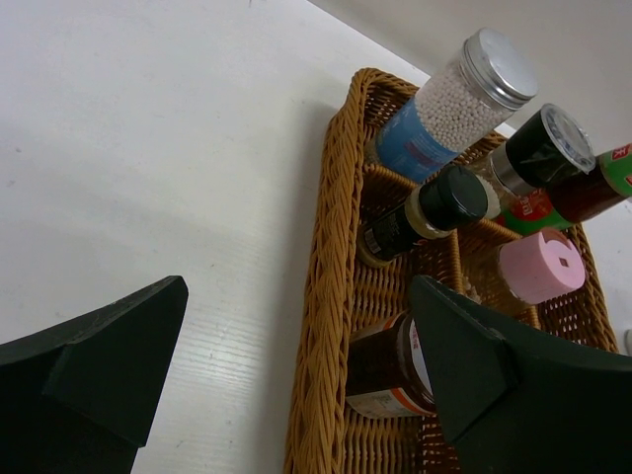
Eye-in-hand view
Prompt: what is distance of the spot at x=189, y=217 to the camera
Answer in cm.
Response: 27.5cm.

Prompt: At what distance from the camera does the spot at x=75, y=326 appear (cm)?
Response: 9.4cm.

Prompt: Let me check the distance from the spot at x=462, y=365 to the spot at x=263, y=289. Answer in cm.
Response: 19.3cm.

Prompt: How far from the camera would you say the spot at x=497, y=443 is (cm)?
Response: 8.1cm.

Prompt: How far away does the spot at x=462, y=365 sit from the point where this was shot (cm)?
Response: 9.9cm.

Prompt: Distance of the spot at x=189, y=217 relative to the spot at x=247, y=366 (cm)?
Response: 11.1cm.

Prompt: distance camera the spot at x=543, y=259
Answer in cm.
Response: 25.2cm.

